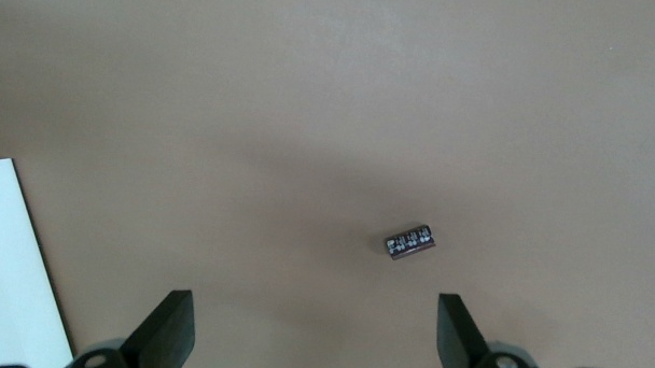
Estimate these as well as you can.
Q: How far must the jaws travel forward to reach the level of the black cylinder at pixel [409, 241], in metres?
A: About 0.386 metres
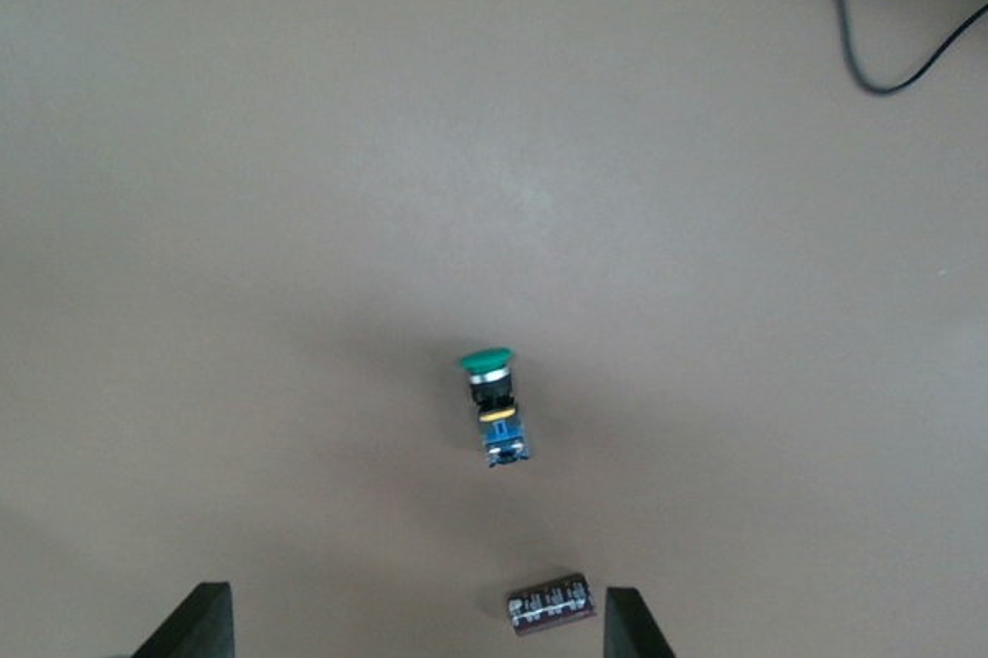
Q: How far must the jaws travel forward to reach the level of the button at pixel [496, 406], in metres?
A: About 0.279 metres
